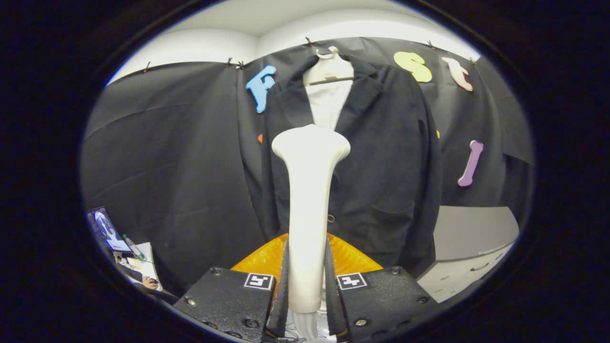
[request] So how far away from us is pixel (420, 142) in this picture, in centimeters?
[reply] The depth is 24.6 cm.
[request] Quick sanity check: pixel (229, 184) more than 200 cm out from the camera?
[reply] no
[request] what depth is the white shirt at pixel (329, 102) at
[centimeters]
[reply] 30.0 cm.
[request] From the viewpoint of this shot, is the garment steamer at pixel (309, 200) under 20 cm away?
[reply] yes
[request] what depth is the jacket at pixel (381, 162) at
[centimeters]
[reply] The camera is 27.6 cm from the jacket at pixel (381, 162).
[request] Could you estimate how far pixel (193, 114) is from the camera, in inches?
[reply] Looks like 24.7 in.
